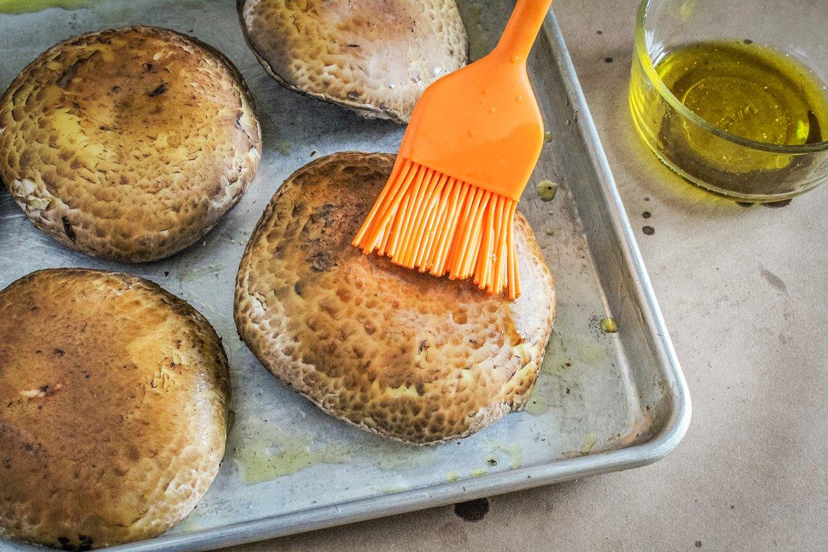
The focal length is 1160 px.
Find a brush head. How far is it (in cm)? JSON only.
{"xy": [479, 125], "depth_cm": 37.0}
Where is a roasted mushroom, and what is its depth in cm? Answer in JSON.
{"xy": [384, 314], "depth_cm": 36.5}
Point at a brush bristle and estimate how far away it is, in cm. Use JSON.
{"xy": [443, 228], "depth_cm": 37.0}
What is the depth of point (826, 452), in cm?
41.0
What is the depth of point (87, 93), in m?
0.397
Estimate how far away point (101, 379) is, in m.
0.363
